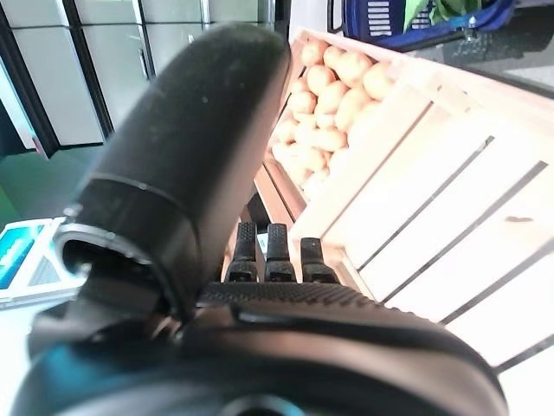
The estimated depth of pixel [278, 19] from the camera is 1.42 m.
